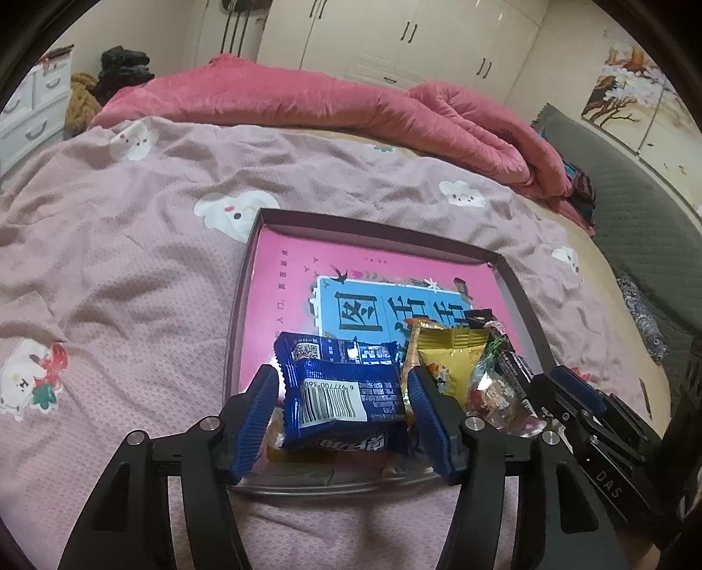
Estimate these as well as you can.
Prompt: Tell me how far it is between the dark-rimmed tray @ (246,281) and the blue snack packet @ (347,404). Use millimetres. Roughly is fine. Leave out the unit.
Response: 128

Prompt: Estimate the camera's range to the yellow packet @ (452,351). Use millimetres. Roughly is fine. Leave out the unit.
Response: 116

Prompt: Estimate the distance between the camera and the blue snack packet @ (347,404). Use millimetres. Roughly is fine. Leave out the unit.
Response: 113

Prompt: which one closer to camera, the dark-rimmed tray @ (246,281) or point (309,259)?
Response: dark-rimmed tray @ (246,281)

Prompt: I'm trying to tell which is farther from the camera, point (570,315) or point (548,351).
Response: point (570,315)

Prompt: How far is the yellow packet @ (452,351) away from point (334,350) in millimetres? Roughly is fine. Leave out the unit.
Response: 58

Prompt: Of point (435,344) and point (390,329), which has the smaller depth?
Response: point (435,344)

